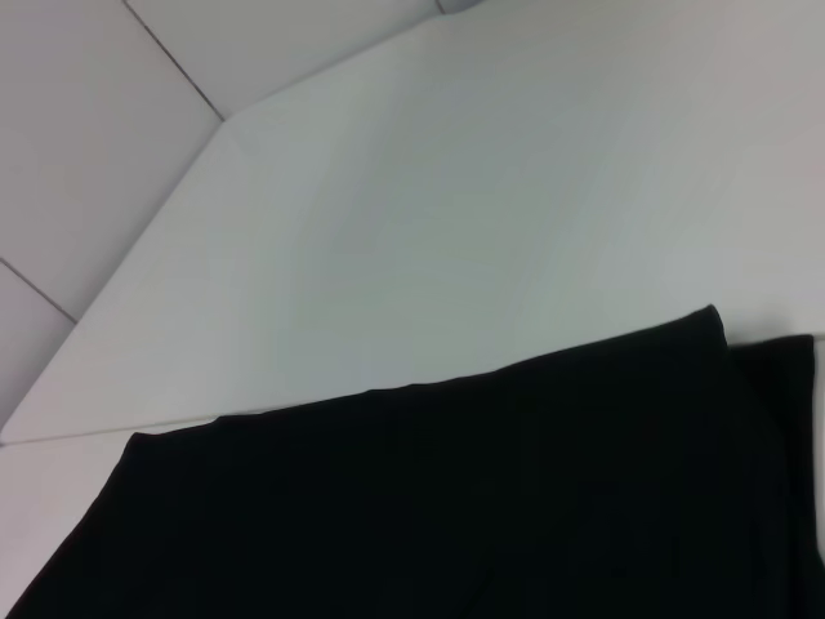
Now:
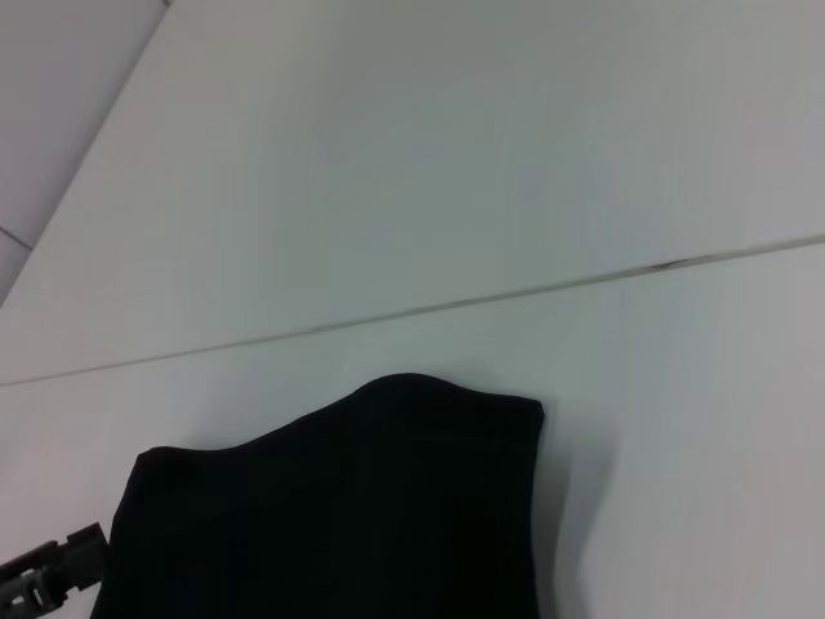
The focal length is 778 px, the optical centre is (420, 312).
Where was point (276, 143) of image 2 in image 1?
[302, 242]
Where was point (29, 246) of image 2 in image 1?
[74, 320]
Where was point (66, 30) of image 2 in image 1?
[132, 133]
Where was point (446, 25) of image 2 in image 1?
[456, 151]
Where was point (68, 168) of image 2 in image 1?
[119, 252]
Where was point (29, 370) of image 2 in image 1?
[60, 429]
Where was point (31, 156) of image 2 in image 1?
[87, 240]
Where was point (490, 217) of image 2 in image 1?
[472, 314]
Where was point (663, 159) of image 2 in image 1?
[616, 274]
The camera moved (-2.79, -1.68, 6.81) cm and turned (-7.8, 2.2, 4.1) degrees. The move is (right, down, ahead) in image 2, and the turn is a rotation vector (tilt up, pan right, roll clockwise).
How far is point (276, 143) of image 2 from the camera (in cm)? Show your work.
In image 1: (302, 242)
Lens distortion: small
Without the rotation = (302, 242) rotated by (7.8, -2.2, -4.1) degrees = (260, 143)
Disparity in x = 260 - 276 = -16 px
Pixels from centre = 260 - 420 = -160 px
Depth = (focal length · move right - pixels from centre · move ahead) / disparity = (778 · (-2.79) - (-160) · 6.81) / (-16) = (-2170.62 - (-1089.6)) / (-16) = -1081.02 / (-16) = 67.6 cm
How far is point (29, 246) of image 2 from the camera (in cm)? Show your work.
In image 1: (74, 320)
Lens distortion: small
Without the rotation = (74, 320) rotated by (7.8, -2.2, -4.1) degrees = (33, 239)
Disparity in y = 239 - 246 = -7 px, too small to triangulate
Depth ≈ 90.1 cm
